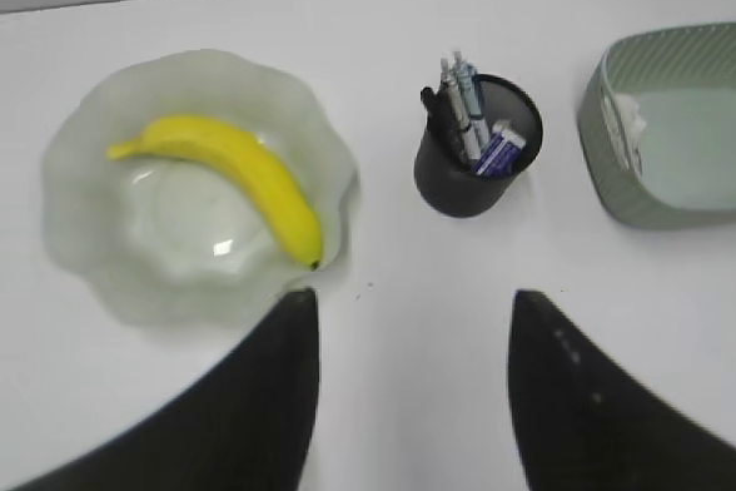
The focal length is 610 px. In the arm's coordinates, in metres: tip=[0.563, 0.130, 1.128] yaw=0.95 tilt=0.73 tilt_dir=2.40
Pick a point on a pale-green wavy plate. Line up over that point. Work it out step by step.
Pale-green wavy plate: at (89, 253)
Spot straight below the gripper: (350, 385)
Error right in the picture ≈ -0.189 m
Error up in the picture ≈ 0.085 m
Picture right, in the arm's axes = (cos(yaw), sin(yaw)) = (cos(0.95), sin(0.95)) = (0.582, 0.813)
Picture up, in the arm's axes = (-sin(yaw), cos(yaw)) = (-0.813, 0.582)
Move = error right · picture right + error up · picture up = -0.189 · (0.582, 0.813) + 0.085 · (-0.813, 0.582) = (-0.179, -0.104) m
Target = tip + move = (0.563, 0.130) + (-0.179, -0.104) = (0.384, 0.026) m
Distance to move = √((-0.179)² + (-0.104)²) = 0.207 m
Lined up to begin with (within 0.02 m)? 0.207 ≥ 0.02, so no
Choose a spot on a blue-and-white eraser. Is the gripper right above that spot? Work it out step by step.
Blue-and-white eraser: at (500, 150)
Spot straight below the gripper: (350, 385)
Error right in the picture ≈ 0.099 m
Error up in the picture ≈ 0.159 m
Picture right, in the arm's axes = (cos(yaw), sin(yaw)) = (cos(0.95), sin(0.95)) = (0.582, 0.813)
Picture up, in the arm's axes = (-sin(yaw), cos(yaw)) = (-0.813, 0.582)
Move = error right · picture right + error up · picture up = 0.099 · (0.582, 0.813) + 0.159 · (-0.813, 0.582) = (-0.072, 0.173) m
Target = tip + move = (0.563, 0.130) + (-0.072, 0.173) = (0.491, 0.303) m
Distance to move = √((-0.072)² + 0.173²) = 0.187 m
Lined up (within 0.02 m)? 0.187 ≥ 0.02, so no
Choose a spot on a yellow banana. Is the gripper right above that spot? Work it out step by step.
Yellow banana: at (238, 173)
Spot straight below the gripper: (350, 385)
Error right in the picture ≈ -0.093 m
Error up in the picture ≈ 0.150 m
Picture right, in the arm's axes = (cos(yaw), sin(yaw)) = (cos(0.95), sin(0.95)) = (0.582, 0.813)
Picture up, in the arm's axes = (-sin(yaw), cos(yaw)) = (-0.813, 0.582)
Move = error right · picture right + error up · picture up = -0.093 · (0.582, 0.813) + 0.150 · (-0.813, 0.582) = (-0.176, 0.012) m
Target = tip + move = (0.563, 0.130) + (-0.176, 0.012) = (0.387, 0.142) m
Distance to move = √((-0.176)² + 0.012²) = 0.176 m
Lined up (within 0.02 m)? 0.176 ≥ 0.02, so no
